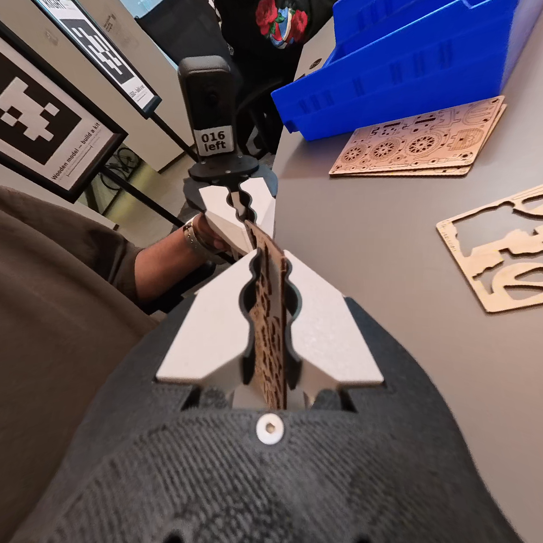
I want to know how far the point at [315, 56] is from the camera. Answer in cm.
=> 59.5 cm
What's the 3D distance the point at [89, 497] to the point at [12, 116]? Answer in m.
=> 0.807 m
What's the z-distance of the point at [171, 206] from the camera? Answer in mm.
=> 3140 mm
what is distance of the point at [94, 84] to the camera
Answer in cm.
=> 316.1 cm
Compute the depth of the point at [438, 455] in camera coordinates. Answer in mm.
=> 49 mm
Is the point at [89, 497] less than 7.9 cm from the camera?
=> yes
